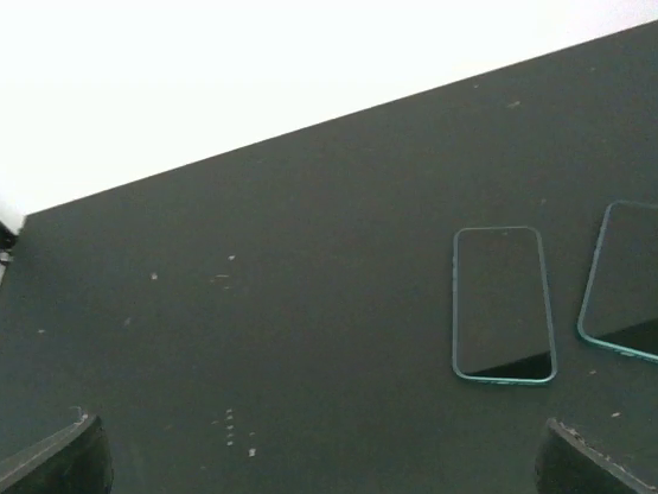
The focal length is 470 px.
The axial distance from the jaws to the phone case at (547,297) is 0.262m.
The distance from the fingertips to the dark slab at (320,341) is 0.299m.
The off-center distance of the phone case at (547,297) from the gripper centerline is 0.177m right.
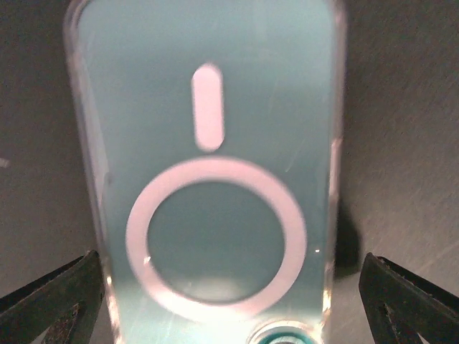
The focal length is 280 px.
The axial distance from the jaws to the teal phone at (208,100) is 0.006m.
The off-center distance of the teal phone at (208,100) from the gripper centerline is 0.007m left.
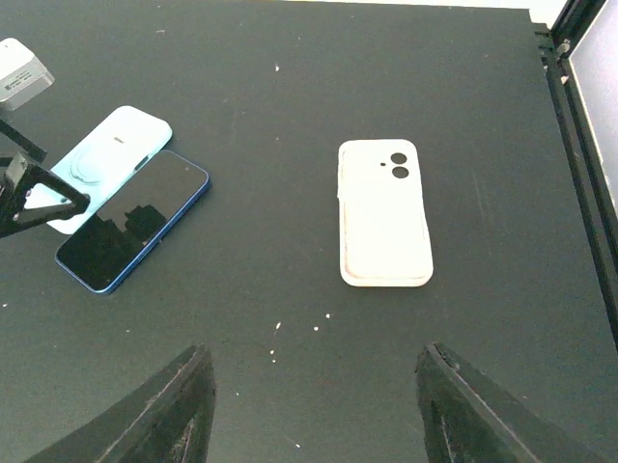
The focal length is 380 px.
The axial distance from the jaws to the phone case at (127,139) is 0.318m.
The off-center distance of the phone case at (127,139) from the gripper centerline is 0.193m left.
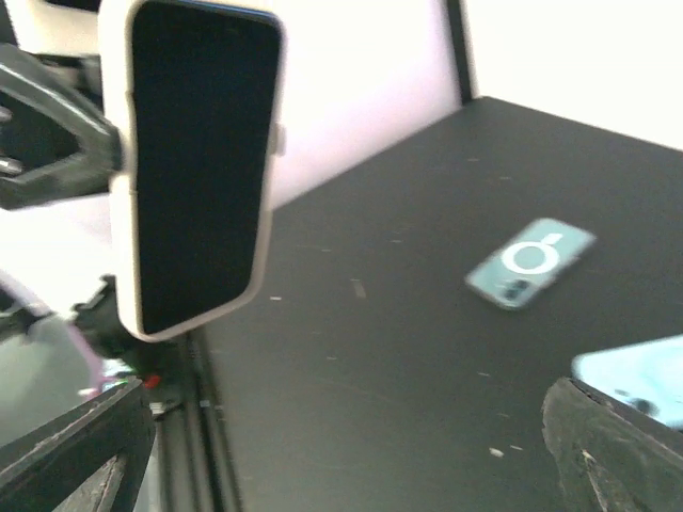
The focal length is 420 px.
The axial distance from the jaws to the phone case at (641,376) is 0.217m.
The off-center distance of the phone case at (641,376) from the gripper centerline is 0.264m right.
